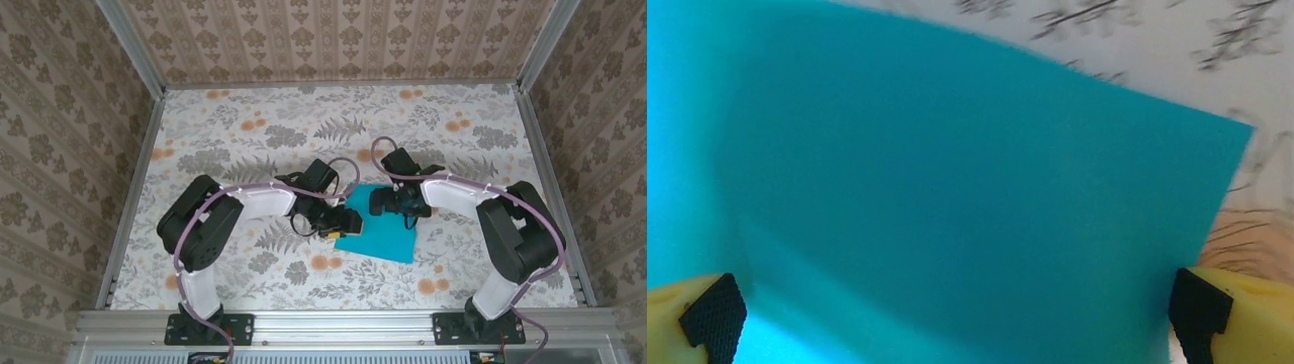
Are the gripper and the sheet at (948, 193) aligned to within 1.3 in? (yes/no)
Yes
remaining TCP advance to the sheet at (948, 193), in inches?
0.4 in
